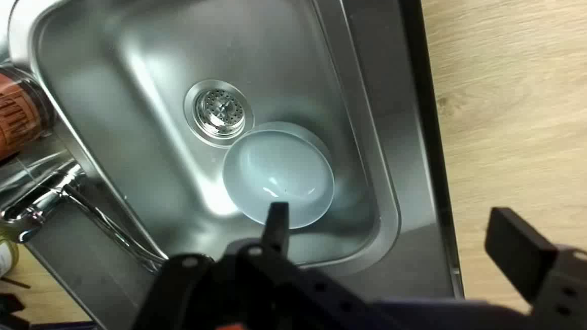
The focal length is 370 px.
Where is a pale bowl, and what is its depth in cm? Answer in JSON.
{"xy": [277, 174], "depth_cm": 60.8}
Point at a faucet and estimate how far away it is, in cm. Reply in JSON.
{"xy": [39, 203], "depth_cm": 47.0}
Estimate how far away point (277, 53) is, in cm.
50.7
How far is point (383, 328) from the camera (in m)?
0.075
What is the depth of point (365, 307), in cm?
8.5
